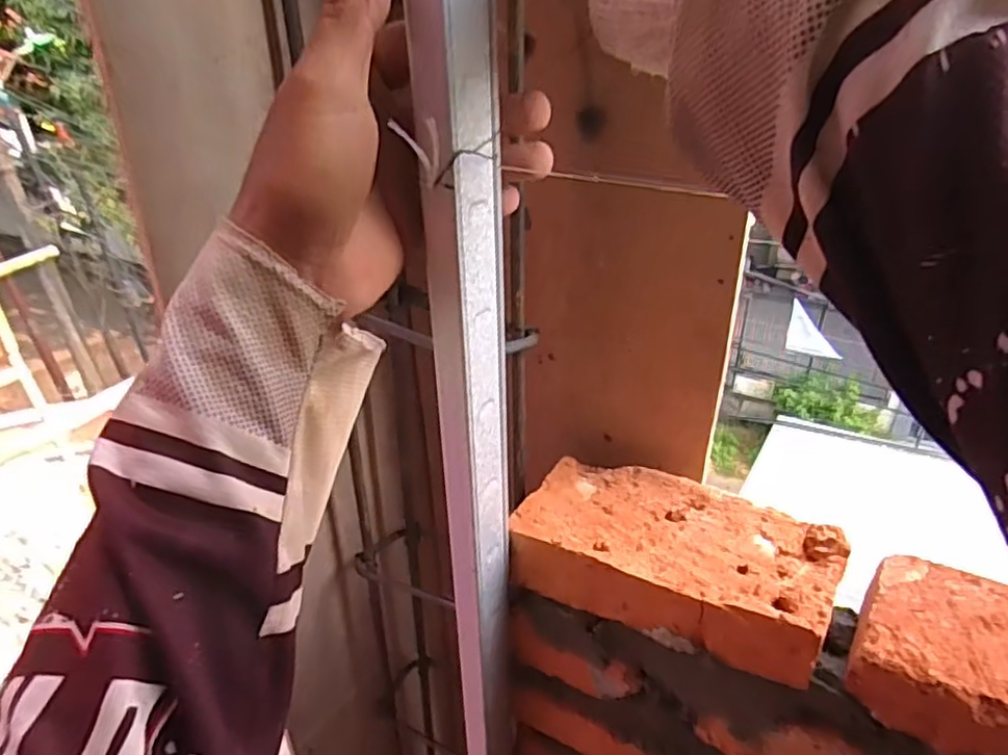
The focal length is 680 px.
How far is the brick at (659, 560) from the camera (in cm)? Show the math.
Edge pixels: (510, 514), (831, 620)
Actual span ≈ 21.9 cm
Span in pixels = √((831 - 510)² + (620 - 514)²) = 338 px
Distance from the camera = focal length · actual span / span in pixels = 680 · 21.9 / 338 = 44.1 cm
